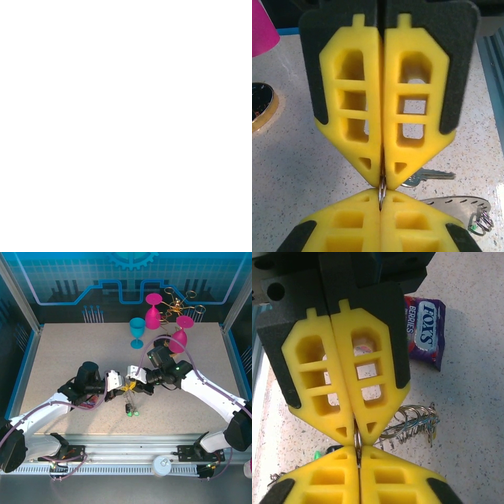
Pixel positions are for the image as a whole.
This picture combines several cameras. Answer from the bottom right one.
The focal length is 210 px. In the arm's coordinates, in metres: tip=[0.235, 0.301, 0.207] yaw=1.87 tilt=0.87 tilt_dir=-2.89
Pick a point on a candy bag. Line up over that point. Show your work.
Candy bag: at (425, 331)
Going straight down, the gripper lands at: (352, 465)
Offset right in the image ~ 0.114 m
Offset up in the image ~ 0.192 m
Image right, in the arm's axes = (cos(yaw), sin(yaw)) = (cos(1.87), sin(1.87)) = (-0.295, 0.956)
Image up, in the arm's axes = (-sin(yaw), cos(yaw)) = (-0.956, -0.295)
Move = offset right * image right + offset up * image up = 0.114 * (-0.295, 0.956) + 0.192 * (-0.956, -0.295) = (-0.217, 0.052) m
New position = tip + move = (0.235, 0.301) + (-0.217, 0.052) = (0.018, 0.353) m
Distance to move = sqrt((-0.217)**2 + 0.052**2) = 0.223 m
Lined up before moving (within 0.02 m)? 0.223 >= 0.02, so no
